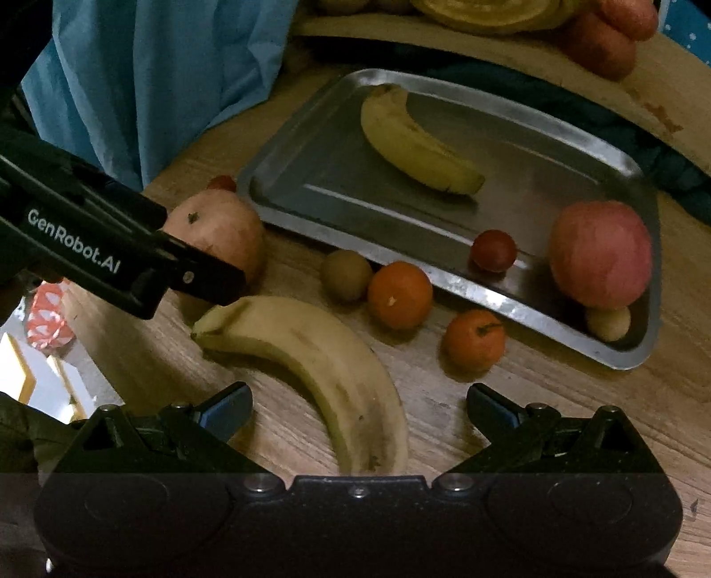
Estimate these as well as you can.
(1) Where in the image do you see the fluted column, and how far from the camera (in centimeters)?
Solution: Not in this picture
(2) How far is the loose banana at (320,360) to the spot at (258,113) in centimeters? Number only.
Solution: 27.4
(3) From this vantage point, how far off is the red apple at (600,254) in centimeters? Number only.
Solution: 12.2
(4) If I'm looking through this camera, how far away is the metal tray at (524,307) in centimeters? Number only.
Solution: 15.8
